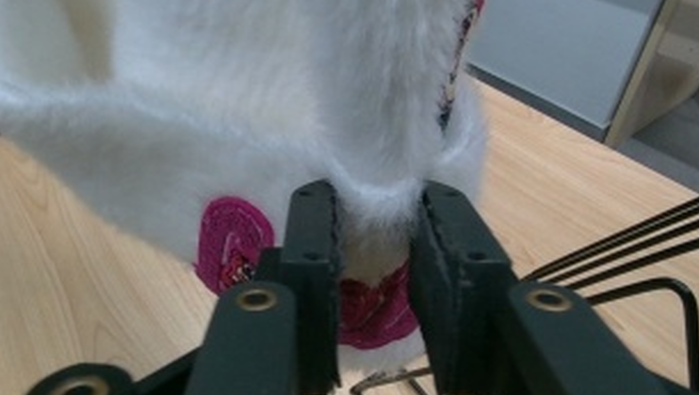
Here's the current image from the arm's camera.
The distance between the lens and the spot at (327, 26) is 9 centimeters.
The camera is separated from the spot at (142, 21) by 13 centimeters.
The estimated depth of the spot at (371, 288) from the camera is 11 centimeters.
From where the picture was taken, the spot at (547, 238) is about 40 centimeters away.
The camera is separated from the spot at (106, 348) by 32 centimeters.
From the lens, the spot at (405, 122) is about 10 centimeters away.
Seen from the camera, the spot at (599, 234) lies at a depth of 41 centimeters.
